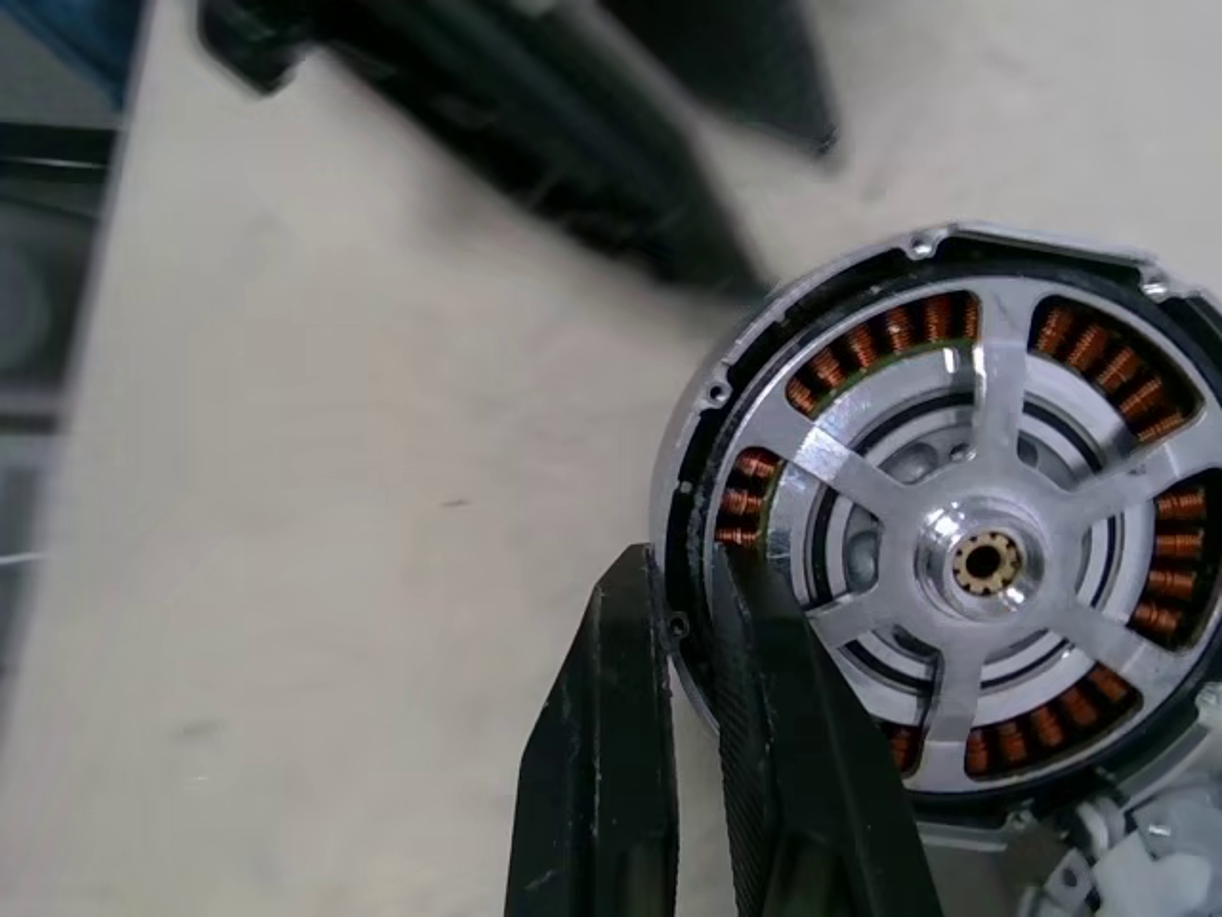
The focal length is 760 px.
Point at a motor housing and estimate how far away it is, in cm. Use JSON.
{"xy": [955, 553], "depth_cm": 9.1}
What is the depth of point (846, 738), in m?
0.067
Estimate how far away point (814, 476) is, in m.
0.093
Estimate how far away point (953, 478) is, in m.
0.091
